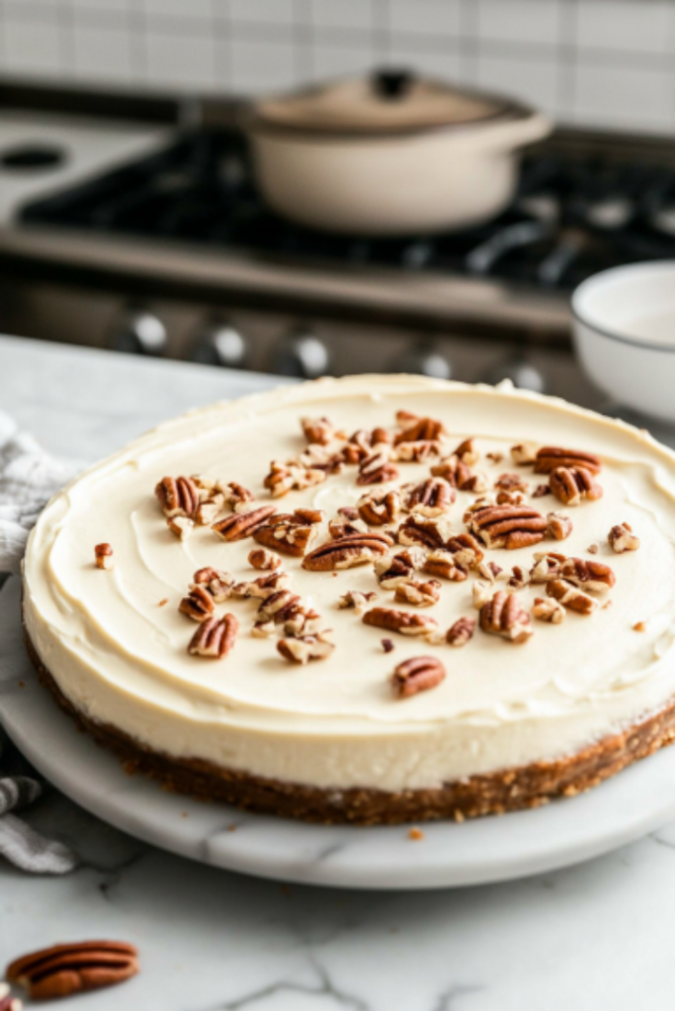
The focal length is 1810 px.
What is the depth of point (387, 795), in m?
0.955
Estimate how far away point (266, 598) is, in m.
1.019
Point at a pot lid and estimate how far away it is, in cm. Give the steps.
Position in the image: (379, 107)
Edges: (254, 111), (528, 111)
Span in pixels = 528 - 254 = 274 px
Real span ≈ 25.2 cm
Depth = focal length * real span / span in pixels = 1810 * 25.2 / 274 = 166.5 cm
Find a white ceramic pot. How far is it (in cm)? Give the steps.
Position in the image: (389, 156)
Edges: (254, 158), (549, 129)
Span in pixels = sqrt((549 - 254)^2 + (158 - 129)^2) = 296 px
Real span ≈ 26.8 cm
Depth = focal length * real span / span in pixels = 1810 * 26.8 / 296 = 163.9 cm
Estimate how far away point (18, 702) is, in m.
1.019
